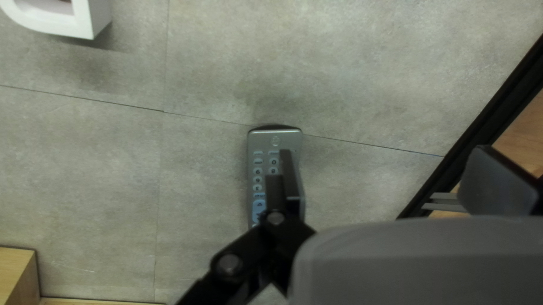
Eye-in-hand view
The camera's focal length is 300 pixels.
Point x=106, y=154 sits 11.5 inches from the camera.
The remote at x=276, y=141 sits 10.5 inches from the camera.
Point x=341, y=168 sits 13.1 inches from the camera.
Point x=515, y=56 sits 10.5 inches from the camera.
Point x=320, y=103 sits 10.9 inches from the camera.
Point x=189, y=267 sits 17.2 inches from the camera.
